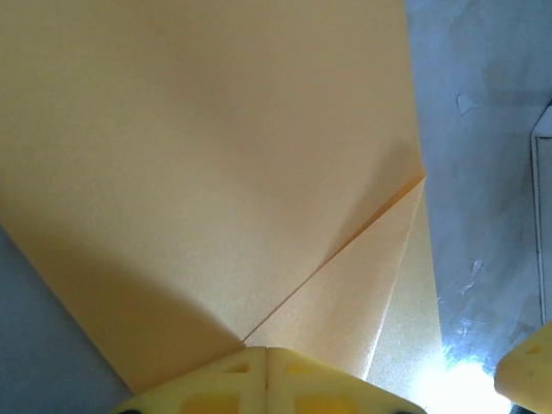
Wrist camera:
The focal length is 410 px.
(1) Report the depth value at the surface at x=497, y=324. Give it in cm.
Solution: About 20.7 centimetres
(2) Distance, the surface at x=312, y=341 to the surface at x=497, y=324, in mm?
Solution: About 146 millimetres
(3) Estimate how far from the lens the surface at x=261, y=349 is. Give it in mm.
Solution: About 88 millimetres
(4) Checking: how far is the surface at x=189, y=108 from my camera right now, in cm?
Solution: About 6.9 centimetres
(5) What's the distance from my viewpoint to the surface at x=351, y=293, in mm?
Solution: About 113 millimetres
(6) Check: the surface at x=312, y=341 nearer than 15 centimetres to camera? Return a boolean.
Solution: True
